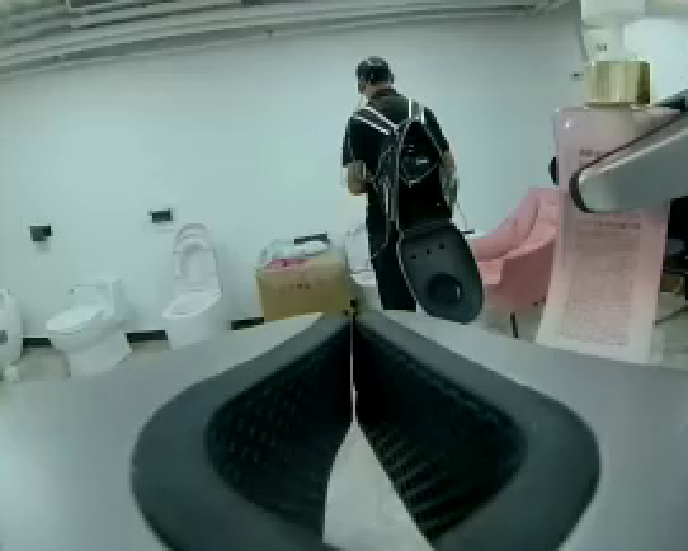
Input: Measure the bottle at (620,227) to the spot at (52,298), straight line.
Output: Roughly 4.00 m.
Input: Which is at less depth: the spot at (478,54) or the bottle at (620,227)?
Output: The closer one is the bottle at (620,227).
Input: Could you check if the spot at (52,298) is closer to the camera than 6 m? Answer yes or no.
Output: yes
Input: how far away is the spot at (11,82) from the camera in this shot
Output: Roughly 2.52 m from the viewpoint.
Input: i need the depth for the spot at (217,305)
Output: 2.87 m.
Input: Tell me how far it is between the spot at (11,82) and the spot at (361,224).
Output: About 3.53 m apart.
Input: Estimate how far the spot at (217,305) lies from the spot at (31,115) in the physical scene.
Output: I get 2.41 m.
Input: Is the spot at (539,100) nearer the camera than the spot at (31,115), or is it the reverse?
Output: The spot at (31,115) is closest.
